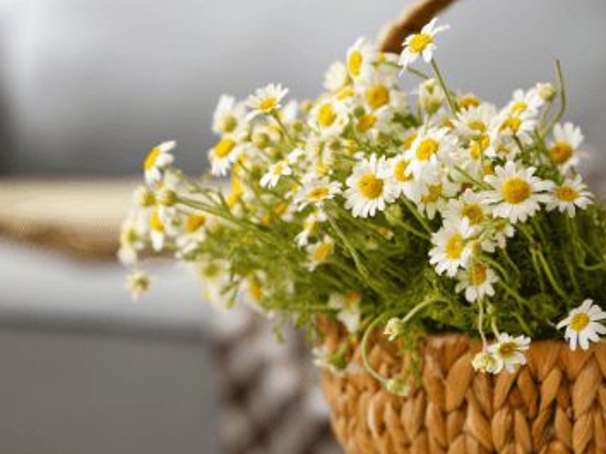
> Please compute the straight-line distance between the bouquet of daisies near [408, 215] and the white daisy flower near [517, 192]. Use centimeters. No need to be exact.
7 centimeters.
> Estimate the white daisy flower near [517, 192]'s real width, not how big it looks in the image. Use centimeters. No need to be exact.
3 centimeters.
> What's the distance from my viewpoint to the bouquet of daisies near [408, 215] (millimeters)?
852 millimeters.
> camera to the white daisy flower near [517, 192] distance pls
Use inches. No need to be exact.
31 inches.
